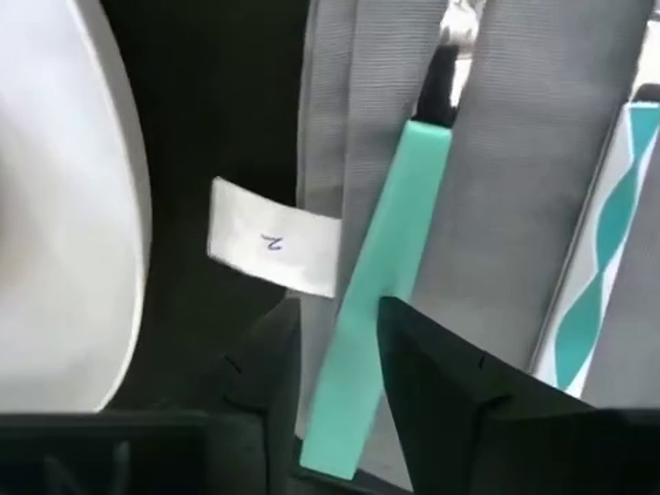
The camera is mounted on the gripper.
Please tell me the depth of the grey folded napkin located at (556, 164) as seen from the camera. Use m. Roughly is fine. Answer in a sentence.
From where the picture was taken, the grey folded napkin located at (556, 164) is about 0.11 m away.

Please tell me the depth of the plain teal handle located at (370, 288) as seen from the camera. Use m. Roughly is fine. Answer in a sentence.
From where the picture was taken, the plain teal handle located at (370, 288) is about 0.12 m away.

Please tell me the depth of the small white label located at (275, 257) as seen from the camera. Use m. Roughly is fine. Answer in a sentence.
From where the picture was taken, the small white label located at (275, 257) is about 0.12 m away.

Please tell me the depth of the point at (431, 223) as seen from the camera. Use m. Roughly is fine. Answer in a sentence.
From where the picture was taken, the point at (431, 223) is about 0.12 m away.

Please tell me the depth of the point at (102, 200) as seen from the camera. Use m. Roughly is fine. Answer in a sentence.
From where the picture was taken, the point at (102, 200) is about 0.13 m away.

